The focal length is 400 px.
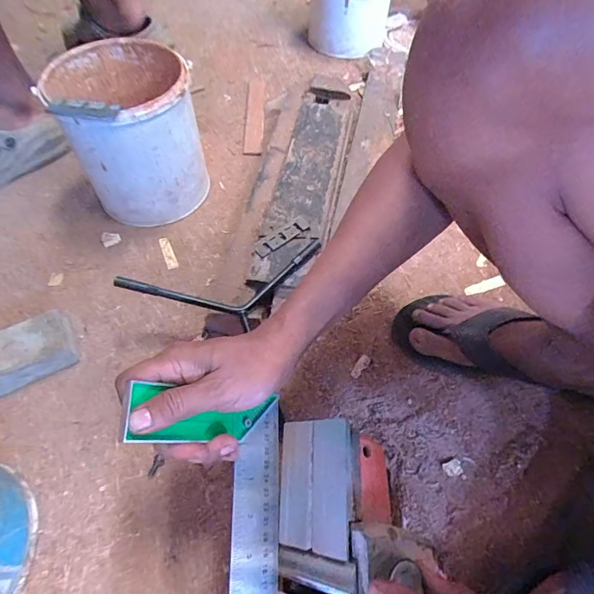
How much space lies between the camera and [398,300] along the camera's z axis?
1.805ft

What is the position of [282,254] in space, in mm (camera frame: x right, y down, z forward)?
(-19, -56, 522)

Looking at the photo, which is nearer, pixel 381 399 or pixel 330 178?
pixel 381 399

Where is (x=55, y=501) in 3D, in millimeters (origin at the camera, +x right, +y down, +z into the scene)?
(-247, 209, 405)

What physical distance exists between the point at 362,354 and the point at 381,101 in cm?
56.4

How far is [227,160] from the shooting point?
710 mm

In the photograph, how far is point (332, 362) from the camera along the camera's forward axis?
0.49 metres

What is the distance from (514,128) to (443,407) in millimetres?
377

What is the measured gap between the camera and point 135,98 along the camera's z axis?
63.5 cm

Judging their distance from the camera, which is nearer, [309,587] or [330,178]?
[309,587]

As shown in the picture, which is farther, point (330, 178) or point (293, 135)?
point (293, 135)

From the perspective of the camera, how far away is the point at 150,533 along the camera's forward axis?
39.1 centimetres

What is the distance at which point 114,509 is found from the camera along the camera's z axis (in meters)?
0.40

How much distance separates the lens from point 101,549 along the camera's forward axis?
1.256ft

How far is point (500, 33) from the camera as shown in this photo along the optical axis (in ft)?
0.46

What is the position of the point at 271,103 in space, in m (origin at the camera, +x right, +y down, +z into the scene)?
(-0.050, -0.387, 0.794)

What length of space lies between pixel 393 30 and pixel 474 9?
41.16 inches

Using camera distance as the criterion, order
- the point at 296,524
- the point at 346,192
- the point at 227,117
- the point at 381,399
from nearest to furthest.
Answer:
the point at 296,524, the point at 381,399, the point at 346,192, the point at 227,117

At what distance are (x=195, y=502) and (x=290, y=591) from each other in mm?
150

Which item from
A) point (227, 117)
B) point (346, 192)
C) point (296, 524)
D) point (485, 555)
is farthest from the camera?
point (227, 117)

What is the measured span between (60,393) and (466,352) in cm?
48.2

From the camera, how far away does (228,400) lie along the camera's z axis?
0.27 meters

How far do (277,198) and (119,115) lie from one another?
22.6cm
